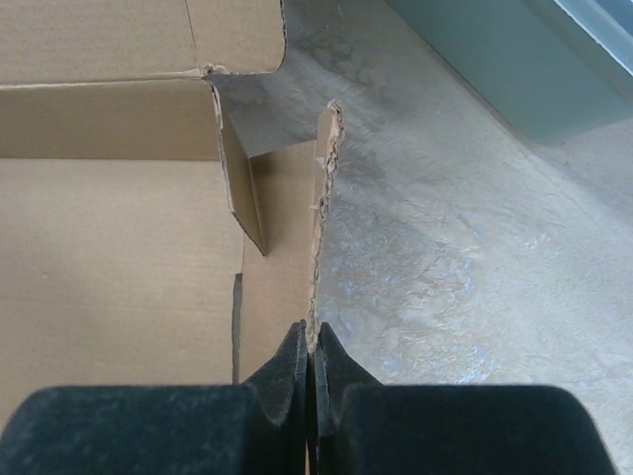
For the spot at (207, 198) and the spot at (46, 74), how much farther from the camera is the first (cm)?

approx. 6.6 cm

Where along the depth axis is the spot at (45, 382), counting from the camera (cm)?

approx. 24.0 cm

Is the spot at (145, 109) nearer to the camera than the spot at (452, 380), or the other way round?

the spot at (145, 109)

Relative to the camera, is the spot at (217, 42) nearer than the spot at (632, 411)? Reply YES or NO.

YES

